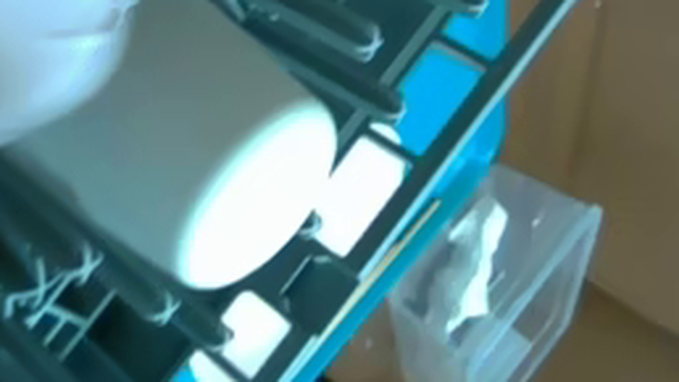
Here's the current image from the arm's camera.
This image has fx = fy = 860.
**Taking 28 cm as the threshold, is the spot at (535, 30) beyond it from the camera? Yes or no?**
yes

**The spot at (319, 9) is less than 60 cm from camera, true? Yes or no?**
yes

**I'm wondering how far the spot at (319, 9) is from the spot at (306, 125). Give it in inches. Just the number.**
3.3

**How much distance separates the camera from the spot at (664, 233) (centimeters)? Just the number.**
109.6

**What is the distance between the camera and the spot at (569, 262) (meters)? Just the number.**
0.897

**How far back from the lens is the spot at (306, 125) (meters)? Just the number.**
0.209

